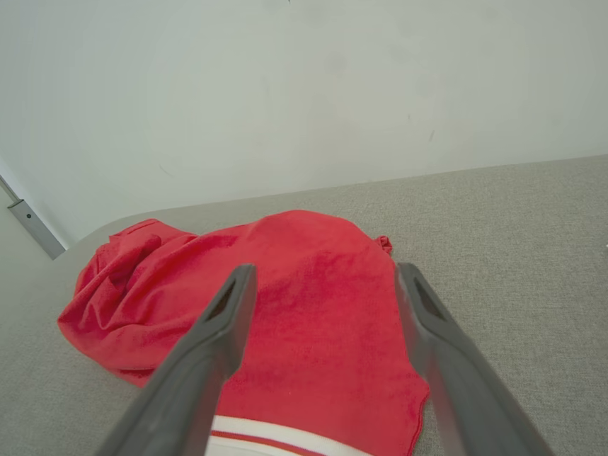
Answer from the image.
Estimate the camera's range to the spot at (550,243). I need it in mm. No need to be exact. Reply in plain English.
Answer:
254 mm from the camera.
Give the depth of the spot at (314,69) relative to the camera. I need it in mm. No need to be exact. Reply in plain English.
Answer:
That's 557 mm.
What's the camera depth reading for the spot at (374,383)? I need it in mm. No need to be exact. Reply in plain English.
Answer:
Around 196 mm.
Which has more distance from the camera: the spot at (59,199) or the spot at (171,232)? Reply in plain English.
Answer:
The spot at (59,199) is deeper.
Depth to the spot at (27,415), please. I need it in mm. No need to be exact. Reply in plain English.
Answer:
About 298 mm from the camera.
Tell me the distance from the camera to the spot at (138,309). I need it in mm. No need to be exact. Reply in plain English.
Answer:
About 311 mm.
